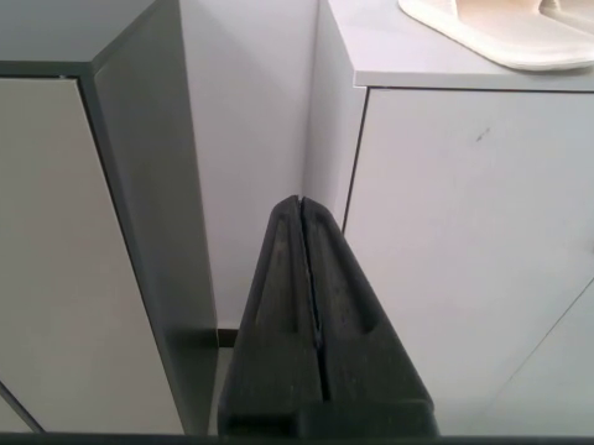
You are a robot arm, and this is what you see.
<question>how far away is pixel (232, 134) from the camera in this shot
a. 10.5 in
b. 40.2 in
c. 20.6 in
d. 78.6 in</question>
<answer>c</answer>
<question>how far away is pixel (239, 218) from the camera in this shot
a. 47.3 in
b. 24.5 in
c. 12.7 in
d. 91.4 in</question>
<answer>b</answer>
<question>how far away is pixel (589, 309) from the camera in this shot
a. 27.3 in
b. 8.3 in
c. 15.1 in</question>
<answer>c</answer>
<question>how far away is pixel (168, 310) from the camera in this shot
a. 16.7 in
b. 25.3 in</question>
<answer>a</answer>
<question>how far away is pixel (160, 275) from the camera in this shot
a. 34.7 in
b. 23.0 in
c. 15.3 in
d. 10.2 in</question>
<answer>c</answer>
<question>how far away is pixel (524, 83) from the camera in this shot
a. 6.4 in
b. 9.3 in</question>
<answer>b</answer>
